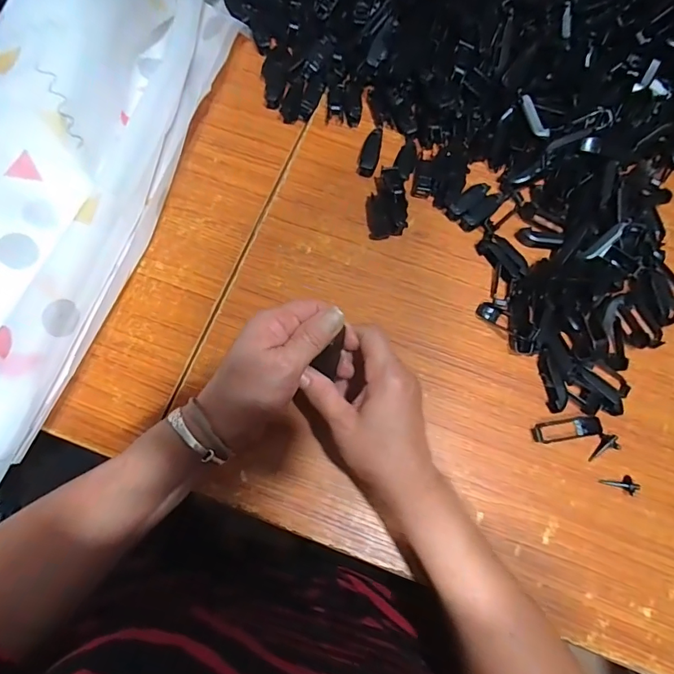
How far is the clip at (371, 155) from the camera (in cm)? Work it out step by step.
Opposite edges: (378, 127), (363, 177)
Physical span ≈ 5.4 cm
Span in pixels = √((378 − 363)² + (177 − 127)²) = 52 px
Focal length ≈ 440 px
Depth = focal length × physical span ÷ span in pixels = 440 × 5.4 ÷ 52 = 45.7 cm
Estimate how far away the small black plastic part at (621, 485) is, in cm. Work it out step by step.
Opposite edges: (600, 479), (635, 494)
Physical span ≈ 3.3 cm
Span in pixels = √((635 − 600)² + (494 − 479)²) = 38 px
Depth = focal length × physical span ÷ span in pixels = 440 × 3.3 ÷ 38 = 38.2 cm
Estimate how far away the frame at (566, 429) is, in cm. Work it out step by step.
Opposite edges: (531, 434), (601, 423)
Physical span ≈ 6.2 cm
Span in pixels = √((601 − 531)² + (434 − 423)²) = 71 px
Depth = focal length × physical span ÷ span in pixels = 440 × 6.2 ÷ 71 = 38.4 cm
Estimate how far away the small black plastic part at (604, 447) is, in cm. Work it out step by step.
Opposite edges: (588, 459), (620, 446)
Physical span ≈ 3.1 cm
Span in pixels = √((620 − 588)² + (459 − 446)²) = 35 px
Depth = focal length × physical span ÷ span in pixels = 440 × 3.1 ÷ 35 = 39.0 cm
